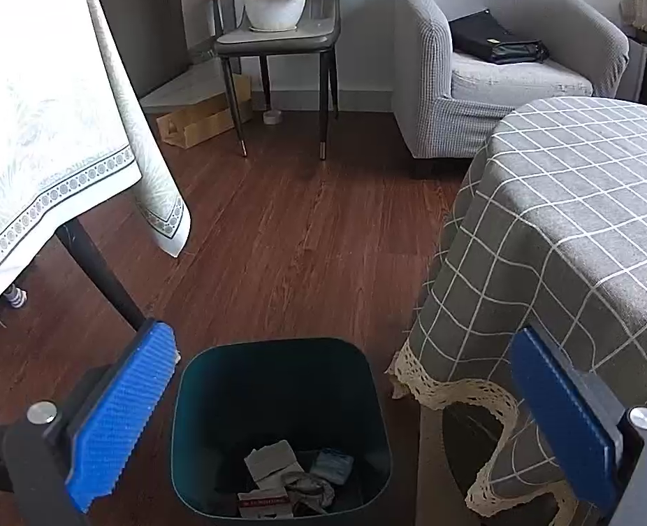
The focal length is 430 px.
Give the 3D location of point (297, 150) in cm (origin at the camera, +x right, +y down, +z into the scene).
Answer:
(-9.5, -41.2, 154.0)

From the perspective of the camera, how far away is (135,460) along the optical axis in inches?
26.02

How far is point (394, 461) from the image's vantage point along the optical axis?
2.149 feet

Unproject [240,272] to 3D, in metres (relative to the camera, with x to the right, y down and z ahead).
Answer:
(-0.204, 0.025, 1.041)

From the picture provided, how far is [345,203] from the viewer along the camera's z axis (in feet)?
4.11

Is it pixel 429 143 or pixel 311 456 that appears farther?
pixel 429 143

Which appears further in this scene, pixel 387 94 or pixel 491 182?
pixel 387 94

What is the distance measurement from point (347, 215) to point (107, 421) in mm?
1146

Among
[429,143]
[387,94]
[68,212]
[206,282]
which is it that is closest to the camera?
[68,212]

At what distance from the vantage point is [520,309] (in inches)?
11.85

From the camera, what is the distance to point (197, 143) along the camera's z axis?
164.2cm

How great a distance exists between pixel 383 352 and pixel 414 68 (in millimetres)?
755

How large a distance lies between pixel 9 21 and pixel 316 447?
720 millimetres

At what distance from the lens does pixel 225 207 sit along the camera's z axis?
127.3 cm

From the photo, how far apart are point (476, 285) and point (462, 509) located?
467mm

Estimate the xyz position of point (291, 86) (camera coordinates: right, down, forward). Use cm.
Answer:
(-14.9, -77.5, 178.3)

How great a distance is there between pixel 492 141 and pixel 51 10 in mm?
489

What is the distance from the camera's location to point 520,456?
0.27 meters

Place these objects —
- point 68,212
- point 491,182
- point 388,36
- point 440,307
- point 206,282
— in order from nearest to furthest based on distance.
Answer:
1. point 491,182
2. point 440,307
3. point 68,212
4. point 206,282
5. point 388,36

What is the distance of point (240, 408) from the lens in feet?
1.92

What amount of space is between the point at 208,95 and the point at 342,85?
2.727ft

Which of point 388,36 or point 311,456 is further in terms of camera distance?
point 388,36

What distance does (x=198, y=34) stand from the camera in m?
2.61
